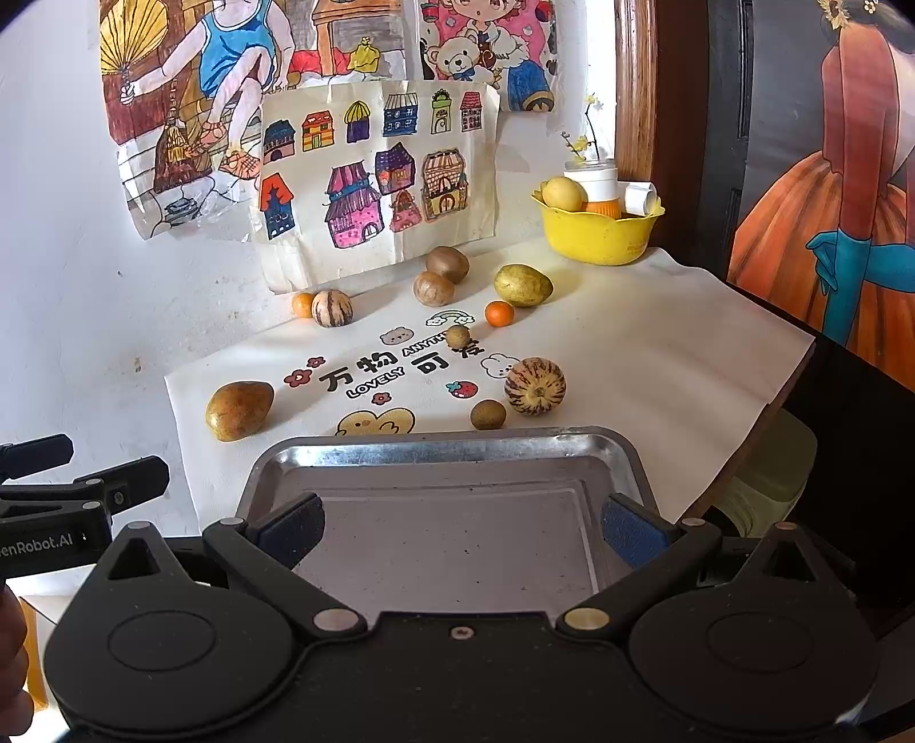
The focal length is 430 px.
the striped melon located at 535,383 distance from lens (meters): 0.360
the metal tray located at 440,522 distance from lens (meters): 0.298
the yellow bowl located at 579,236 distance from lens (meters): 0.582
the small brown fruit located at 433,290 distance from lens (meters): 0.523
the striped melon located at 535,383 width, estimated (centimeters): 5.1
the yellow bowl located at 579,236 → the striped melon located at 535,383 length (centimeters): 33.3
